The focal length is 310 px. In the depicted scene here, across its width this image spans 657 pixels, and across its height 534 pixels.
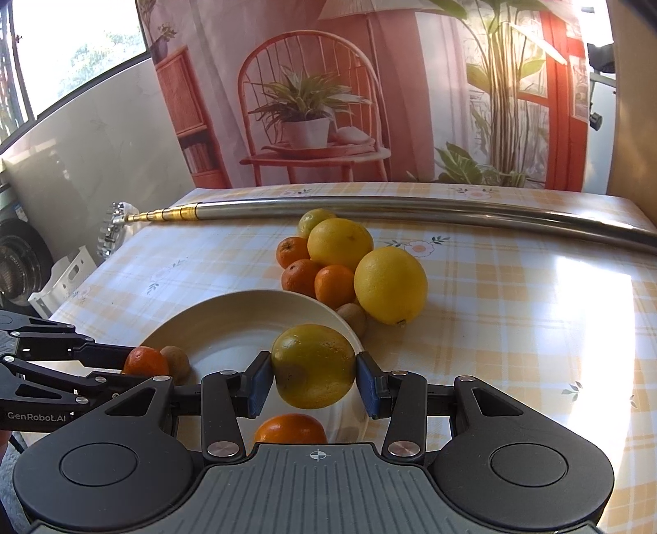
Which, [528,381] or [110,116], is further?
[110,116]

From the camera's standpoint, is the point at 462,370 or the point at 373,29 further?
the point at 373,29

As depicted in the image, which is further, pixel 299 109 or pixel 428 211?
pixel 299 109

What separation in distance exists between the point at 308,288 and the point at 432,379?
0.13 m

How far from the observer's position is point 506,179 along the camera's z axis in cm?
58.2

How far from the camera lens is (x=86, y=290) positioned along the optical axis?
0.40m

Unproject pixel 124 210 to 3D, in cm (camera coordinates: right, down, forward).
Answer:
(-46.2, -18.6, 62.6)

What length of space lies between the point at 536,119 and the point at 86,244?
1.73 meters

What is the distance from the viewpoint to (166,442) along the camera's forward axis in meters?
0.06

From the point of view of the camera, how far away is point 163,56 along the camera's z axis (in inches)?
27.86

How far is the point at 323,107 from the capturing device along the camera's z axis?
0.68 meters

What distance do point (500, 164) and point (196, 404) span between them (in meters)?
0.74

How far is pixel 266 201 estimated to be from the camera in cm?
41.0

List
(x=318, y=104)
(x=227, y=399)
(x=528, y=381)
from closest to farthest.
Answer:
(x=227, y=399), (x=528, y=381), (x=318, y=104)

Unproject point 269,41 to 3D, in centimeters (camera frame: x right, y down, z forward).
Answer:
(-11.5, -62.4, 59.1)

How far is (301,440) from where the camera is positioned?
0.13 meters

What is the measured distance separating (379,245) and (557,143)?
0.56 m

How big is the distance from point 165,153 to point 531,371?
1.41 meters

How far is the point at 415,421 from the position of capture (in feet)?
0.22

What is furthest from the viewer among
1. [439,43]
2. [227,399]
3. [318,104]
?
[318,104]

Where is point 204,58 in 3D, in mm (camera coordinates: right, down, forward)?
(-327, -674, 679)

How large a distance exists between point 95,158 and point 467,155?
1.41 metres

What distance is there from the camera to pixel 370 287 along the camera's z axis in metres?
0.21
